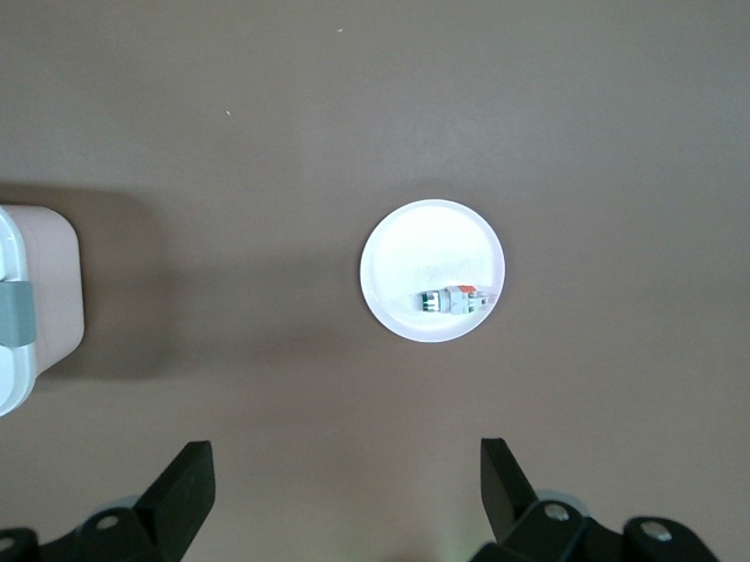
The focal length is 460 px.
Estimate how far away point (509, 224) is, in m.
0.59
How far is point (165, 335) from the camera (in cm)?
60.5
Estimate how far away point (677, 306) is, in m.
0.61
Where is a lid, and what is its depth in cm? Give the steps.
Position in the image: (16, 297)
Endpoints: (18, 228), (18, 405)
Apparent size = 405 - 228 = 177 px
Actual size: about 18.2 cm
Distance from the camera = focal length * actual size / apparent size = 460 * 18.2 / 177 = 47.3 cm
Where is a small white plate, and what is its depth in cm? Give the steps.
Position in the image: (434, 245)
Endpoints: (400, 335), (464, 206)
Apparent size = sqrt((464 - 400)^2 + (335 - 206)^2) = 144 px
Actual size: about 18.6 cm
Distance from the camera = focal length * actual size / apparent size = 460 * 18.6 / 144 = 59.4 cm
